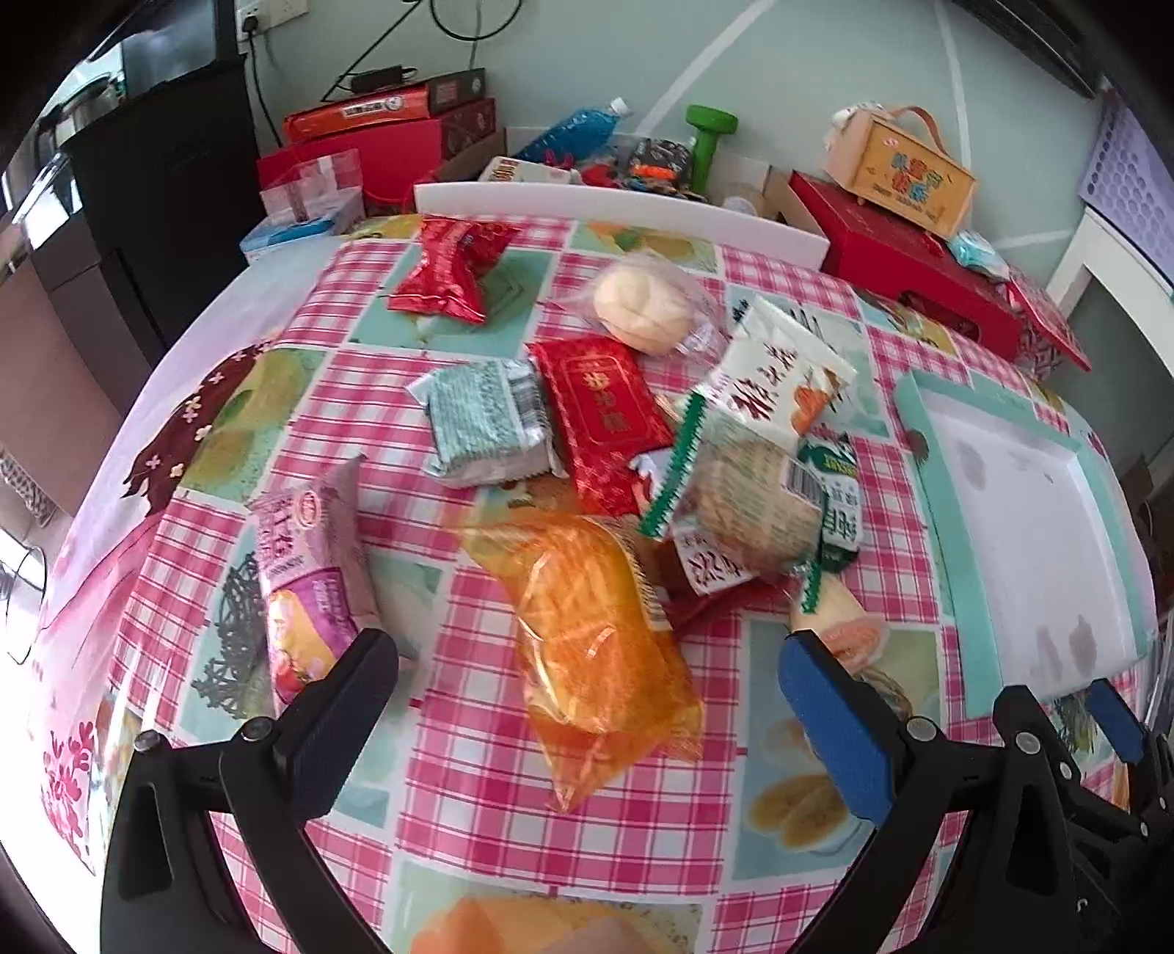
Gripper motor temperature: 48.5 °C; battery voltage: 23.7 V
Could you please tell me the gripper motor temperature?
The gripper motor temperature is 48.5 °C.
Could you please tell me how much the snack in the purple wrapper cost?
I'm sorry, but I can't tell its price from the photo.
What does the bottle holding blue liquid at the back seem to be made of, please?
It seems to be made of clear plastic.
what depth is the bun at (646, 304) at
In cm, please.
Close to 22.6 centimetres.
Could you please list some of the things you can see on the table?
The table holds several wrapped snack packets, a pale round item in clear plastic, and a shallow white tray with a teal rim.
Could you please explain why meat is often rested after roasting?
Resting lets the juices settle in the meat, so less is lost when it is carved.
